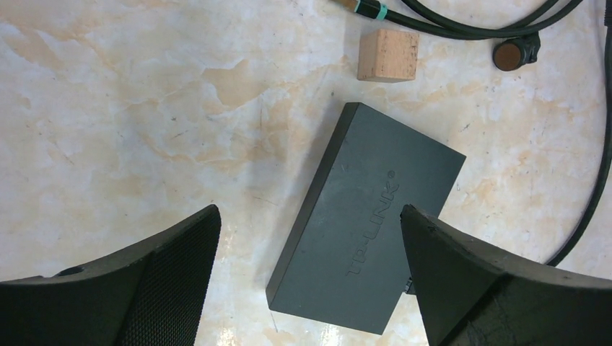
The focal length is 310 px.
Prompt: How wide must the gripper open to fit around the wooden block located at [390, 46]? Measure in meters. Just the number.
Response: 0.039

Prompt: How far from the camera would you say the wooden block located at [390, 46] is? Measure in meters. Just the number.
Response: 0.200

